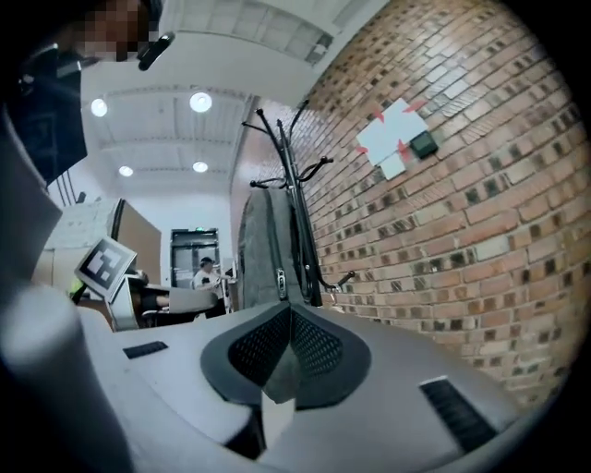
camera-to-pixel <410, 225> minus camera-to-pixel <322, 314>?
35.8 centimetres.
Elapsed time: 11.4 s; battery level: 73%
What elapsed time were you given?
11.4 s
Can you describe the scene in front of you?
I see an indoor room with a brick wall on the right and a white ceiling with round lights. A black coat stand with a grey zipped item on it stands near the middle, and my gripper is at the bottom. There is a person close by at the upper left and another person in the background, near a doorway.
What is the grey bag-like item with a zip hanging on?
The black coat stand
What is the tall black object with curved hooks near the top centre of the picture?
It is a black coat stand.
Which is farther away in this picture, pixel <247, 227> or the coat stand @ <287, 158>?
The coat stand @ <287, 158> sits farther back.
